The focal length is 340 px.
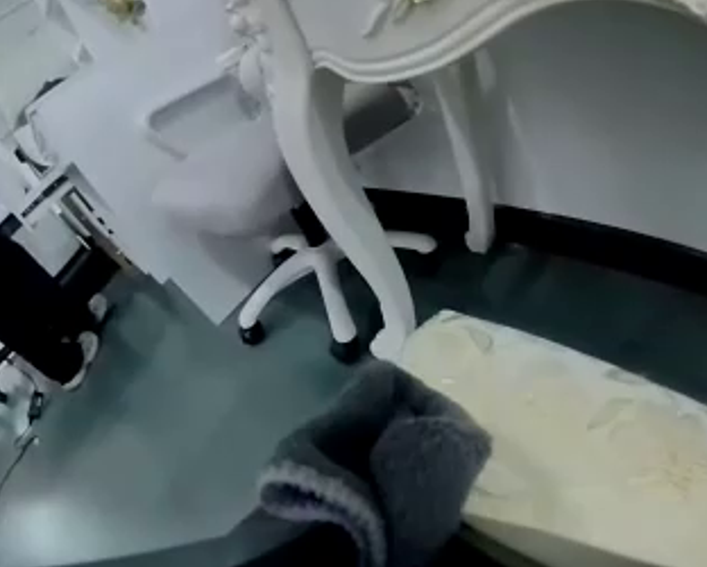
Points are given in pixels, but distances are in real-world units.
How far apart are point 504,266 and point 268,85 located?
629mm

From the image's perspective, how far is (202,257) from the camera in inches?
37.23

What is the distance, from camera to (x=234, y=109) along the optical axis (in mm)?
885

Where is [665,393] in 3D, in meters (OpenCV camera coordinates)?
(0.127, 0.040, 0.101)

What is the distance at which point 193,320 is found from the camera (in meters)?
1.111

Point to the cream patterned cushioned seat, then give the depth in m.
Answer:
(694, 481), 0.070 m

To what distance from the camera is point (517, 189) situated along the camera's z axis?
2.354 feet

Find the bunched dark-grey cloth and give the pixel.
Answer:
[377, 459]

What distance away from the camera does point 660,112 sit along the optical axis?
41.0cm

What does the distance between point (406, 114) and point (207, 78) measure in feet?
1.791

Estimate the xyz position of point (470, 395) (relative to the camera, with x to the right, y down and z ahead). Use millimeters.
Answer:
(48, 46, 130)

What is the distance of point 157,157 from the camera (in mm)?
804

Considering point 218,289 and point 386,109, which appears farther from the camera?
point 218,289

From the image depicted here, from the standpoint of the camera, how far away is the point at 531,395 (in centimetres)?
12.0

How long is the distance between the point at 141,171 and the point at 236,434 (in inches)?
26.47

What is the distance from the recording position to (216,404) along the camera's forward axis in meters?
0.810

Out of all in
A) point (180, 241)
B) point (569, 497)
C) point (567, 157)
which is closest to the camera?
point (569, 497)

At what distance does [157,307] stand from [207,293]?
0.483 m

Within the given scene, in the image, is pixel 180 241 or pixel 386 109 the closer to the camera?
pixel 386 109
